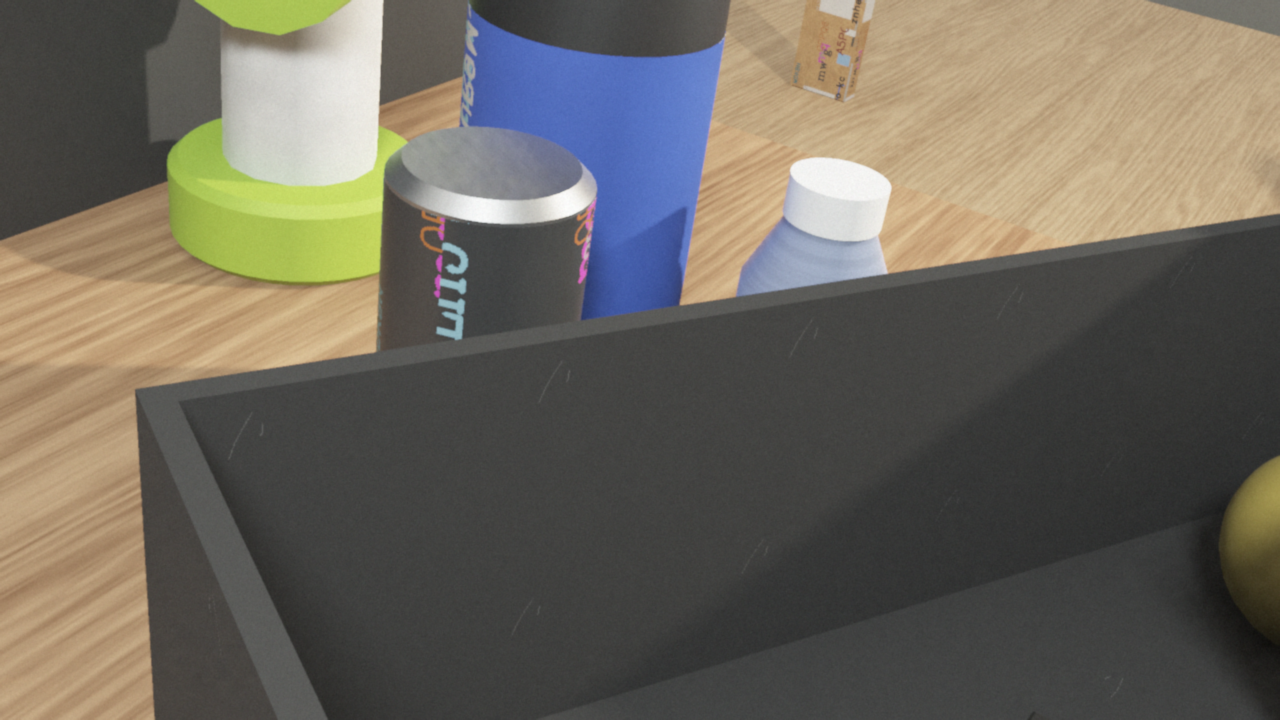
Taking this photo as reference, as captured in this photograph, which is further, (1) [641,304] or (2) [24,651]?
(1) [641,304]

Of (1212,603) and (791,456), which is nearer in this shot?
(791,456)

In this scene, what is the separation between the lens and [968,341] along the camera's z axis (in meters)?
0.375

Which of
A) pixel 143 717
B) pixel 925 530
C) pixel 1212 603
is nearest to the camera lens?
pixel 143 717

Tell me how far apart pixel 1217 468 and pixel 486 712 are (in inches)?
10.69

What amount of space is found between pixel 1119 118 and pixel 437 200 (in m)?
3.489

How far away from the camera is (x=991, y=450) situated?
0.406 meters

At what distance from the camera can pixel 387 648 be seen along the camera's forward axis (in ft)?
1.070

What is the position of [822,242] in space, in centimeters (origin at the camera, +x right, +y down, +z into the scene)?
(5.3, -3.4, 40.9)

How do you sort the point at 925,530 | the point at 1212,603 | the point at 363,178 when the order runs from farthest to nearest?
the point at 363,178, the point at 1212,603, the point at 925,530

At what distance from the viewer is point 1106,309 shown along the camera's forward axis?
39.8cm

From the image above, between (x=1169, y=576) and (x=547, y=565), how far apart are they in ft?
0.758

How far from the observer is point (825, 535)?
0.388m

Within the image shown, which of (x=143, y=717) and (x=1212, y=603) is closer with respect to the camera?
(x=143, y=717)

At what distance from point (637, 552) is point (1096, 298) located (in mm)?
151

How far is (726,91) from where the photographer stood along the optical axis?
130.32 inches

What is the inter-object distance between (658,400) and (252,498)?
96 millimetres

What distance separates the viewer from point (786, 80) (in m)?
3.438

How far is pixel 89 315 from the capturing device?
513 mm

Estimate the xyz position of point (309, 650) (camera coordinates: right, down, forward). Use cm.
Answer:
(-7.4, 6.5, 31.4)

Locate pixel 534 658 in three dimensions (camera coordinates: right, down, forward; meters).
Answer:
(-0.027, 0.076, 0.354)

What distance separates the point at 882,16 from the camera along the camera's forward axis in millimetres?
4042

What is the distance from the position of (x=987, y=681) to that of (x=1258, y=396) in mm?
148
